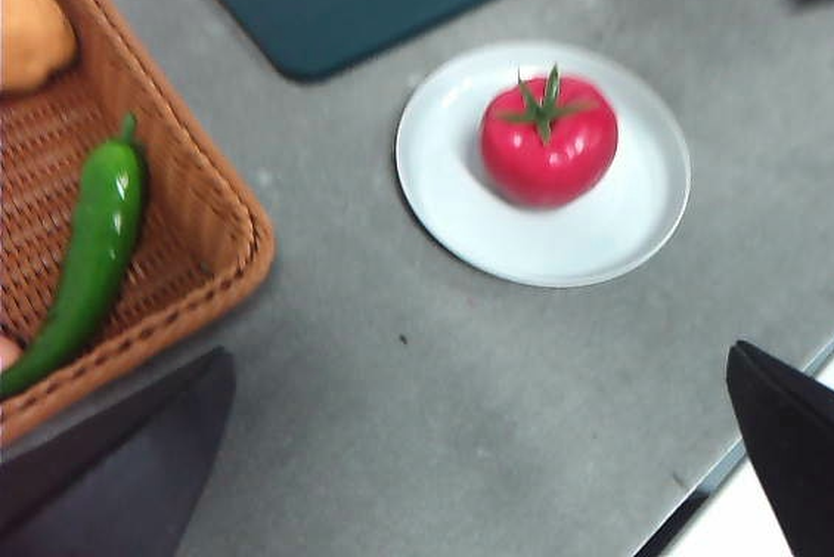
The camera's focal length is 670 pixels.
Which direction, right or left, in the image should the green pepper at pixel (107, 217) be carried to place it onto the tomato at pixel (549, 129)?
right
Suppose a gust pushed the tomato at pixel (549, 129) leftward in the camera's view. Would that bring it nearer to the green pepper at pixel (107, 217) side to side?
yes
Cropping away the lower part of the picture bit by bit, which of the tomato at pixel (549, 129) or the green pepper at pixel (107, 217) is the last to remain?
the tomato
